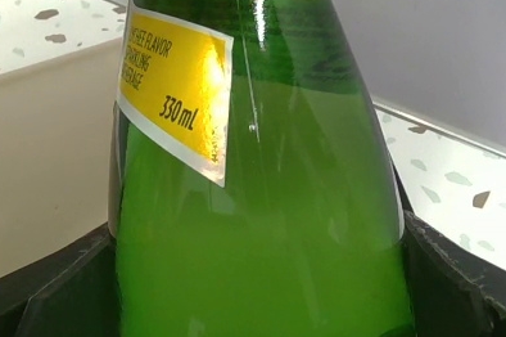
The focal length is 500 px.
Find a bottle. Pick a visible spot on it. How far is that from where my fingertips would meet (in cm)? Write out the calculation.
Where the fingertips would meet: pixel (270, 222), depth ≈ 14.8 cm
Bottle: pixel (269, 333), depth ≈ 8.9 cm
Ahead = object depth − fingertip depth = 8.9 − 14.8 = -5.9 cm
Right of the fingertips ≈ 0.3 cm
Down from the fingertips ≈ 1.0 cm
Total distance = √(ahead² + right² + down²) = √((-5.9)² + 0.3² + 1.0²) = 6.0 cm
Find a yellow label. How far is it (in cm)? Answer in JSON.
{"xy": [177, 64], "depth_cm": 8.9}
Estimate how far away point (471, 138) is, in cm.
38.9
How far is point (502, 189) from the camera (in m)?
0.32
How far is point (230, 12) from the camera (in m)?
0.09
